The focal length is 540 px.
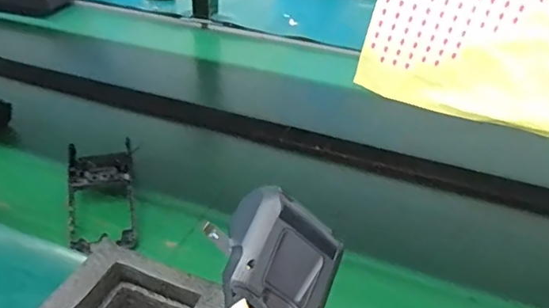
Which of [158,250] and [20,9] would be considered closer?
[158,250]

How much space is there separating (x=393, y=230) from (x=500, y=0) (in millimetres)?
407

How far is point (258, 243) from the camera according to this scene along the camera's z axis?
0.338m

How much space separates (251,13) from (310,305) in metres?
0.907

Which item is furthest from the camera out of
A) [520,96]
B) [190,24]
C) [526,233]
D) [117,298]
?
[190,24]

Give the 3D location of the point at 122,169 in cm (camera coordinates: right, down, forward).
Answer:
(-18.3, 1.9, 65.0)

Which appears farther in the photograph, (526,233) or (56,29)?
(56,29)

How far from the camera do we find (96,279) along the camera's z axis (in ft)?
1.429

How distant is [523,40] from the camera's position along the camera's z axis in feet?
0.960

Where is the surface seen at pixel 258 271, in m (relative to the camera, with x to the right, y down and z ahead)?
(-0.010, 0.071, 0.330)

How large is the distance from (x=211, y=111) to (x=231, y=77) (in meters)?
0.326

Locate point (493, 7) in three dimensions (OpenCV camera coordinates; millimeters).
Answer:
(116, -78, 287)

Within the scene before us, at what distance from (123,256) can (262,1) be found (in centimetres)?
92.7

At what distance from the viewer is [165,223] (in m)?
0.622

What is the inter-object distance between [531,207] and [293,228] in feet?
1.426

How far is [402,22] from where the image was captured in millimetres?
302

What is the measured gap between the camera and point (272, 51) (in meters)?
1.126

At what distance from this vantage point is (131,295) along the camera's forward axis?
46.7 cm

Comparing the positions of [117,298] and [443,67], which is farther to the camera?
[117,298]

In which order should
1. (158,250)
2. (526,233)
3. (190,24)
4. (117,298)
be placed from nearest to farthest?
(117,298) → (158,250) → (526,233) → (190,24)

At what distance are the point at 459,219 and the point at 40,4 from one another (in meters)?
0.990

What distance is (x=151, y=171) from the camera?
0.687m

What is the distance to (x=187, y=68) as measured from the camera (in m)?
1.190
